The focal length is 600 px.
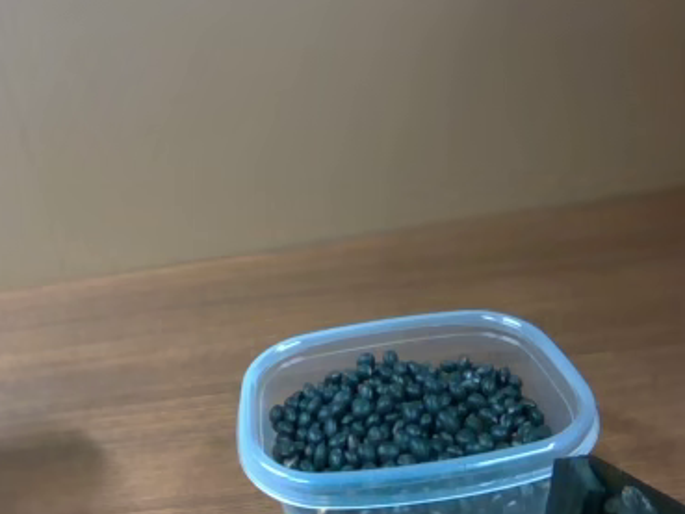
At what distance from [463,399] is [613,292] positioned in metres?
0.233

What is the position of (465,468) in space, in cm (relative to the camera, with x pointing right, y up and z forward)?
(4.8, -8.4, 24.5)

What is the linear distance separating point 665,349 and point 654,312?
0.155 ft

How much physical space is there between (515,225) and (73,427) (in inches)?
17.79

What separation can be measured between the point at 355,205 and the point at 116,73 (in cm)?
26.7

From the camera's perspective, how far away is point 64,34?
51.8 centimetres

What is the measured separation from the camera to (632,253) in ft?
1.809

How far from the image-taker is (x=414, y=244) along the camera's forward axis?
0.612 meters

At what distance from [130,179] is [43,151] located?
0.087 meters

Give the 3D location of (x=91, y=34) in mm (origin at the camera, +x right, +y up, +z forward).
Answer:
(-227, 202, 522)

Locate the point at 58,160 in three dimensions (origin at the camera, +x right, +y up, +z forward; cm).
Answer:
(-28.0, 9.5, 56.5)

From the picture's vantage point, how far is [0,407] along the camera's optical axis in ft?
1.403

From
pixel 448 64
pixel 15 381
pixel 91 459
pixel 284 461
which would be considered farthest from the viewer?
pixel 448 64

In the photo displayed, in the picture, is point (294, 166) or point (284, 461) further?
point (294, 166)

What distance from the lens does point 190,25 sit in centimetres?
53.2

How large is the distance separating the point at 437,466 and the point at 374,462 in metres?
0.044

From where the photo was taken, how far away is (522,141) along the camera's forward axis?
0.627m

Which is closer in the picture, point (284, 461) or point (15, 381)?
point (284, 461)

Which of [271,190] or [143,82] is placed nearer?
[143,82]

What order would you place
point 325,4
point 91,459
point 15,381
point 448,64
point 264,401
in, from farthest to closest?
point 448,64 → point 325,4 → point 15,381 → point 91,459 → point 264,401

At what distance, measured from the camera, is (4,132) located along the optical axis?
0.546 m

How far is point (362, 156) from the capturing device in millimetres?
609

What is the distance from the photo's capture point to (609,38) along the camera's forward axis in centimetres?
59.5
